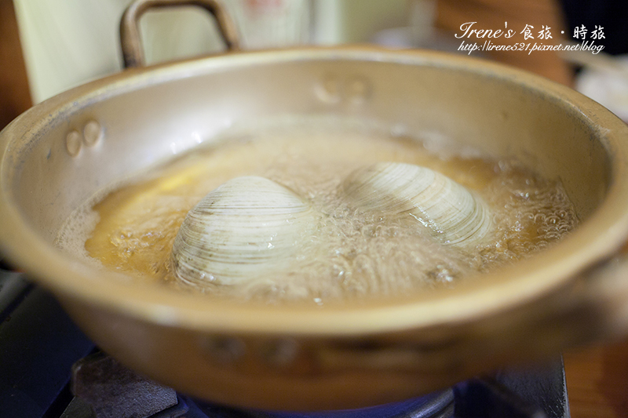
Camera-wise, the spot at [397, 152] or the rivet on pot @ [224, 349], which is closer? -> rivet on pot @ [224, 349]
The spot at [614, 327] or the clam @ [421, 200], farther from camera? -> clam @ [421, 200]
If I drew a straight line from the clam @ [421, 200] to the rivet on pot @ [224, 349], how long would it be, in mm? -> 116
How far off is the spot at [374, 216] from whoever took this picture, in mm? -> 244
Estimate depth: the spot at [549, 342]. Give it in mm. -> 147
